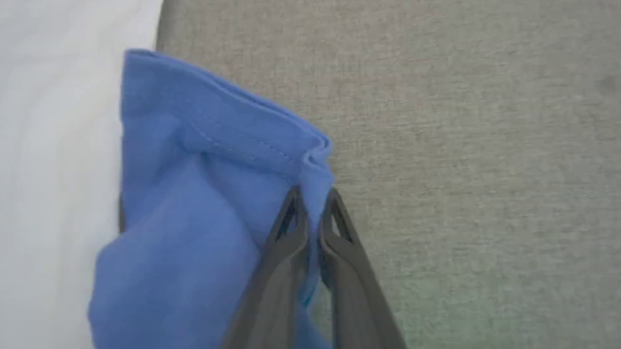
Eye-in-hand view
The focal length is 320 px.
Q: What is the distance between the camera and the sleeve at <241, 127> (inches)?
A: about 4.3 in
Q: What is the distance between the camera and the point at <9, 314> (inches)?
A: about 4.3 in
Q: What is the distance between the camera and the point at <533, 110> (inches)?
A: about 4.7 in
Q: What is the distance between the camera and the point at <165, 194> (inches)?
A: about 4.3 in
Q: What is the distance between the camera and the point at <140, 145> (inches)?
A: about 4.4 in
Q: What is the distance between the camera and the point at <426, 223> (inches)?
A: about 4.3 in
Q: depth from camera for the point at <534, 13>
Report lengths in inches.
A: about 5.3 in
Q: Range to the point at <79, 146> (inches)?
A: about 4.9 in
